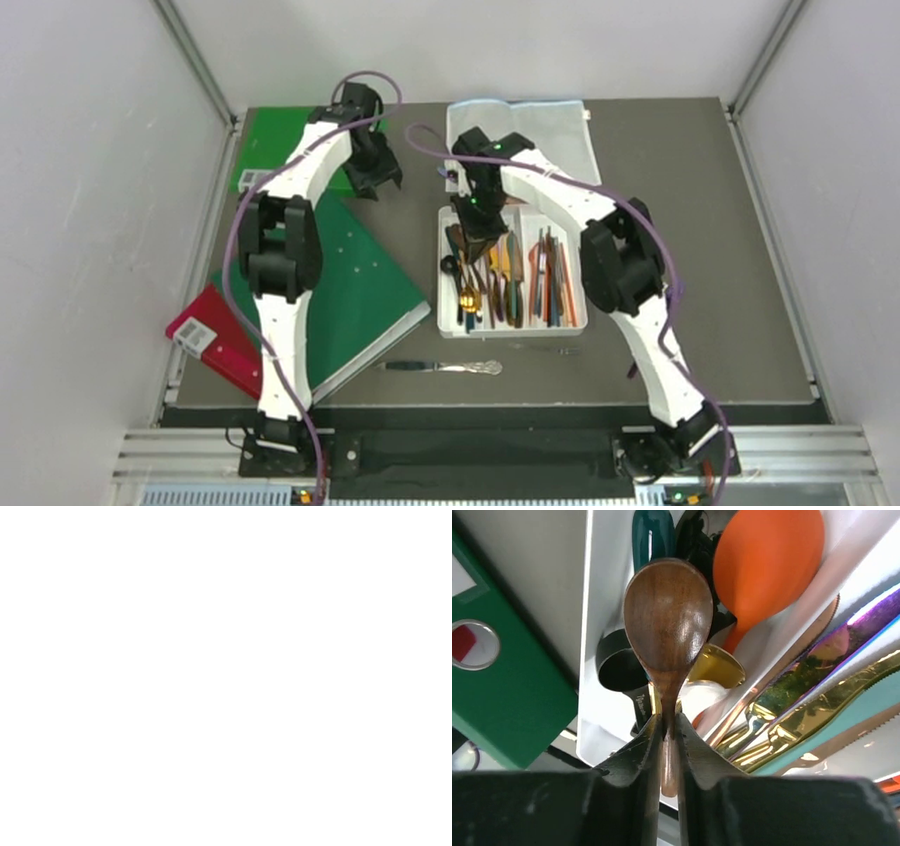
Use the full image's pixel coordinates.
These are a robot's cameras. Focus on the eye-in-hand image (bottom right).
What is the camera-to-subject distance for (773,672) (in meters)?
0.143

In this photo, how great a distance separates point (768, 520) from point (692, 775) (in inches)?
3.23

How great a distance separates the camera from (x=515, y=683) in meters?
0.182

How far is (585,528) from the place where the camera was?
0.133 meters

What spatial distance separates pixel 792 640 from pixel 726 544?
0.040 m

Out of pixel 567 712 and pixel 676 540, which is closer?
pixel 676 540

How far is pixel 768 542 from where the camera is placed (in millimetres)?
91

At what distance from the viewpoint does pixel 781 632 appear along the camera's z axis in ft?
0.370

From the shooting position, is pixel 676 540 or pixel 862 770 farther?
pixel 862 770

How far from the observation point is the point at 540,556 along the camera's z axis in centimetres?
15.3

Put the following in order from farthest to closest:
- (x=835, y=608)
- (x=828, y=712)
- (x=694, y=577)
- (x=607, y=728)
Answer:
(x=607, y=728)
(x=828, y=712)
(x=835, y=608)
(x=694, y=577)

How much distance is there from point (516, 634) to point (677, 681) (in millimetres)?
133

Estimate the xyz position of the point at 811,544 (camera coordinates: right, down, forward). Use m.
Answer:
(0.045, -0.046, 0.091)

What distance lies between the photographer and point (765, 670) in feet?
0.362

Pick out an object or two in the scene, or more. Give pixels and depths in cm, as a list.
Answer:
- gold spoon (721, 667): 11.8 cm
- brown wooden spoon (668, 622): 9.7 cm
- orange spoon (767, 559): 9.3 cm
- black scoop (621, 667): 15.0 cm

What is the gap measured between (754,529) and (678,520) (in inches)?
1.31

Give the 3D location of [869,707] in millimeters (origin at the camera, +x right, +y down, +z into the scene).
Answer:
(94, 13, 132)

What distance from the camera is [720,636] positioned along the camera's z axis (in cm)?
12.7
